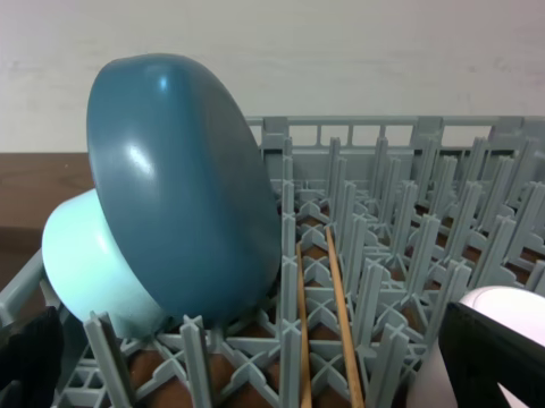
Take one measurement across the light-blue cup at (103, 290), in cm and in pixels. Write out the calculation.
Actual size ≈ 10.0 cm
Opposite edges: (56, 209), (130, 336)
Size in pixels = sqrt((130 - 56)^2 + (336 - 209)^2) = 147 px
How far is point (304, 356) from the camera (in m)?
0.257
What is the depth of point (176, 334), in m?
0.281
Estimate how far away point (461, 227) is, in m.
0.334
